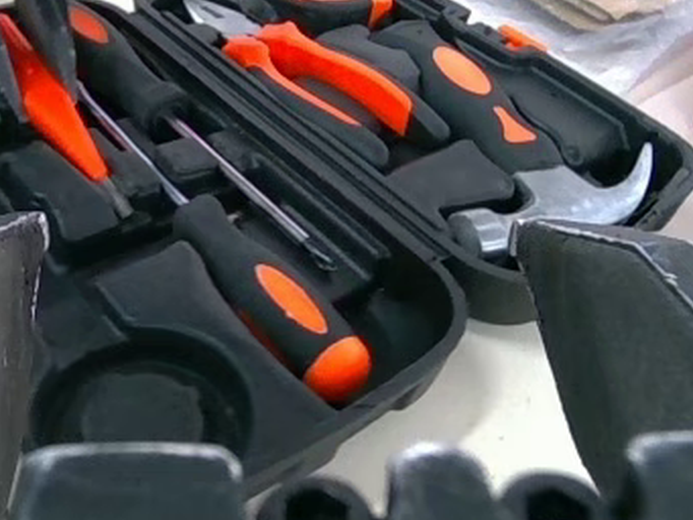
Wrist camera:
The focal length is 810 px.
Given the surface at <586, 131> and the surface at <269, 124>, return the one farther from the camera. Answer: The surface at <586, 131>
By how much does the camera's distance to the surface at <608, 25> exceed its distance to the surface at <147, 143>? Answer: 17.4 cm
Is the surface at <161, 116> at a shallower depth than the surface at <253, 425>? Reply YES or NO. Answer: NO
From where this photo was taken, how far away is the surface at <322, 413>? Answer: 21.1 cm
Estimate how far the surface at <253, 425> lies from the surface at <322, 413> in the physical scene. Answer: 1.9 cm
